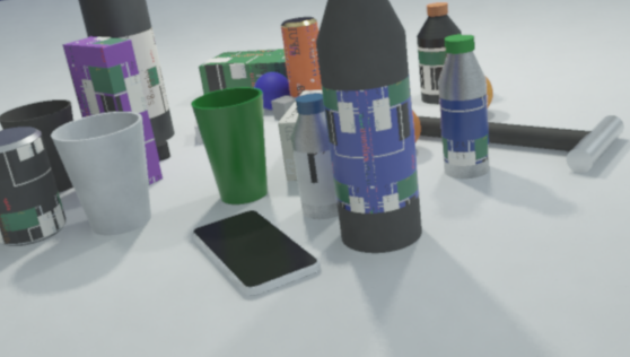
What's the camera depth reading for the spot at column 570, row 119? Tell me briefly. Around 89.4 cm.
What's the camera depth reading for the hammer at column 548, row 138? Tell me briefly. Around 79.6 cm.
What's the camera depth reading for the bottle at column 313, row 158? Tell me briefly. Around 69.7 cm.
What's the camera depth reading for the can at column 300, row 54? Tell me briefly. Around 101.8 cm.
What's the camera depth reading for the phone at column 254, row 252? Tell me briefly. Around 65.6 cm.
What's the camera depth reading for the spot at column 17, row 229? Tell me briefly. Around 74.6 cm.
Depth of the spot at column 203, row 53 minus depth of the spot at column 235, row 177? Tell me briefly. 80.9 cm farther.
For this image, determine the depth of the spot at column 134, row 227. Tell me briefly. Looks like 75.7 cm.
